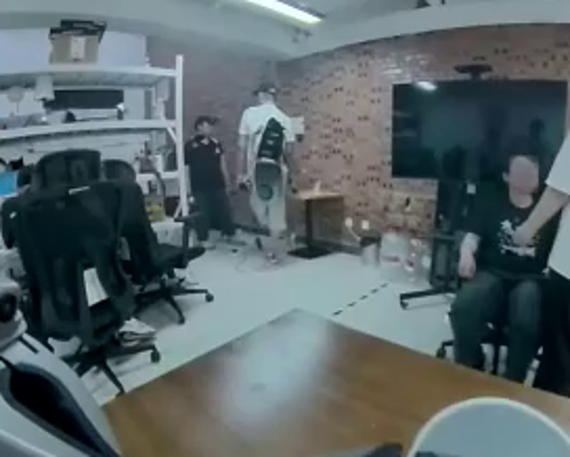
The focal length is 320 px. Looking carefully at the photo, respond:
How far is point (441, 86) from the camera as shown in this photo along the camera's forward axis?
2007mm

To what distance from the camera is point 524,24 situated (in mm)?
2083

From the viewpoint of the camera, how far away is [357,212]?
368.9 centimetres

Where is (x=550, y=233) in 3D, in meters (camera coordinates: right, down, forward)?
(1.253, -0.020, 1.170)

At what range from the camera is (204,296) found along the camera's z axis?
9.405 ft

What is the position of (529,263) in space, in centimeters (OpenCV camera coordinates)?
(115.0, 13.6, 120.2)

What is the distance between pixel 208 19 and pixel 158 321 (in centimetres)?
328.1

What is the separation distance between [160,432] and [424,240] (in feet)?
8.83

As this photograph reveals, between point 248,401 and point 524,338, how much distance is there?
126.4cm

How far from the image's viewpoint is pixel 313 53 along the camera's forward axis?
157.83 inches

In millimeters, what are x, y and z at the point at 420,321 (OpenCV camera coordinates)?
(943, 667, 2052)

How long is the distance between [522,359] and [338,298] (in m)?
1.65

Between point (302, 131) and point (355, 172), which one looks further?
point (302, 131)

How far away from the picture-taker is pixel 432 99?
206.4 cm

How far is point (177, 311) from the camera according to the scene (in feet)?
7.92

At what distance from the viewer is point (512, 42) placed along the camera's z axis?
7.191 ft

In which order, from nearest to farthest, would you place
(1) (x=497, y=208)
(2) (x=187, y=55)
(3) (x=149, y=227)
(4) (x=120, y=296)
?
(1) (x=497, y=208), (4) (x=120, y=296), (3) (x=149, y=227), (2) (x=187, y=55)

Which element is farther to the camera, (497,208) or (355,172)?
(355,172)

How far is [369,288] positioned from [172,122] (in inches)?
88.33

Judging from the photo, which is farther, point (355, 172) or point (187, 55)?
point (187, 55)

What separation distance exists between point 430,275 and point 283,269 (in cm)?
152.3

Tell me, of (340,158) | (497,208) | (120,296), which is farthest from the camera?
(340,158)

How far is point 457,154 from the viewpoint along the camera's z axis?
1985 millimetres
